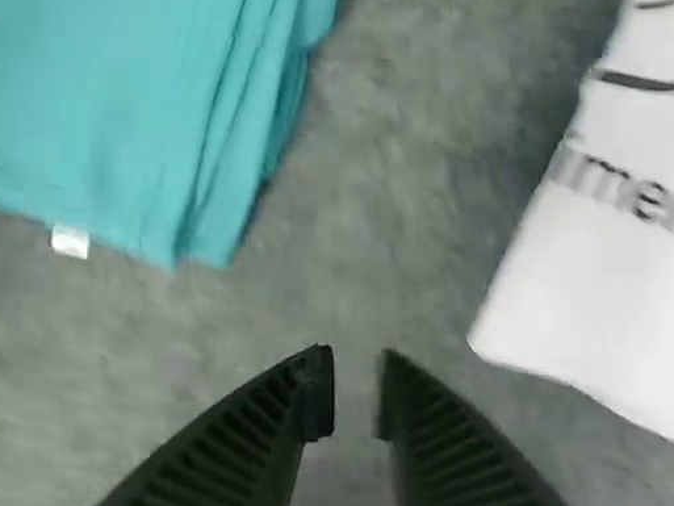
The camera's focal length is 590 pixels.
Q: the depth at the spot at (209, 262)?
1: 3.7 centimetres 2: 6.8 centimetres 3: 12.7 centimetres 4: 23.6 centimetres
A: 4
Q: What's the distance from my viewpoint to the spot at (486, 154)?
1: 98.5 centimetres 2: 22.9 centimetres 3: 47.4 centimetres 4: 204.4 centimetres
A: 2
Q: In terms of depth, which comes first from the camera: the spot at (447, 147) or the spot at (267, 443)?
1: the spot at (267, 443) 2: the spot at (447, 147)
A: 1
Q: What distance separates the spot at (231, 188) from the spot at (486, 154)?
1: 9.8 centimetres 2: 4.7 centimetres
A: 1
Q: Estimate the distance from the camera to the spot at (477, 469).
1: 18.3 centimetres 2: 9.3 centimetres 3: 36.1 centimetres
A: 2
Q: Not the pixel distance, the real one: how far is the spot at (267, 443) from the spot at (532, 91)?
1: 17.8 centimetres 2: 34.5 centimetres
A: 1
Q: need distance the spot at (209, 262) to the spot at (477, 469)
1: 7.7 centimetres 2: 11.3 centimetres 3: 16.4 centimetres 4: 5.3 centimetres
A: 3
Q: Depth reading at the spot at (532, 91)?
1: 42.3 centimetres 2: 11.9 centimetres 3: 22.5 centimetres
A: 3
